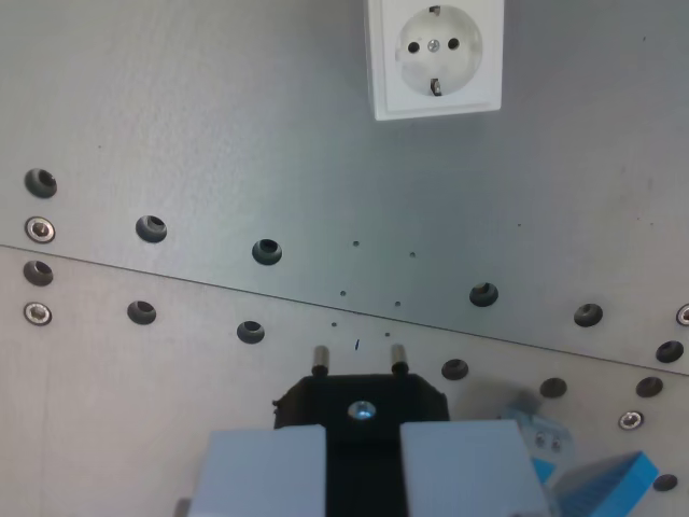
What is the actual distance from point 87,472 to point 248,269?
0.698ft

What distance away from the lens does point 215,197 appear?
0.386m

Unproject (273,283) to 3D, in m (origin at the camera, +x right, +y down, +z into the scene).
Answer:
(-0.047, 0.012, 0.413)

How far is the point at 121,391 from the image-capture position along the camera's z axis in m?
0.452

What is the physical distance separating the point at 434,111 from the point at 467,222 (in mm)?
99

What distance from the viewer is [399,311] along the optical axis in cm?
42.3

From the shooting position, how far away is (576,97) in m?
0.359

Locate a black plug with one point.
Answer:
[360,404]

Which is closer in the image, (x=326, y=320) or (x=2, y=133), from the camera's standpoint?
(x=2, y=133)

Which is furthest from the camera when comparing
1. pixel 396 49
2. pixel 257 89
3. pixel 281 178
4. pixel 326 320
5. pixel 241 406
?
pixel 241 406

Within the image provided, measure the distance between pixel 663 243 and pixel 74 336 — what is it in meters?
0.378

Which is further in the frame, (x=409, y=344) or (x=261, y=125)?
(x=409, y=344)

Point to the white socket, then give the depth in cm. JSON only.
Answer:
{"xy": [435, 56], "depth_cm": 31.6}

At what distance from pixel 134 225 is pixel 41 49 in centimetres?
10.7

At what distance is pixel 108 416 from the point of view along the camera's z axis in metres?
0.462

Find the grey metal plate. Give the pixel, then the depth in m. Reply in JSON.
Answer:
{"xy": [215, 129], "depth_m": 0.367}

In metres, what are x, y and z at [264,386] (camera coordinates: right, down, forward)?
(-0.058, 0.084, 0.450)

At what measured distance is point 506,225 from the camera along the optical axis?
1.294 ft

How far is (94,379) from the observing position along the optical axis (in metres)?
0.448

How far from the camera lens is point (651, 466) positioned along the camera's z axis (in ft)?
1.575
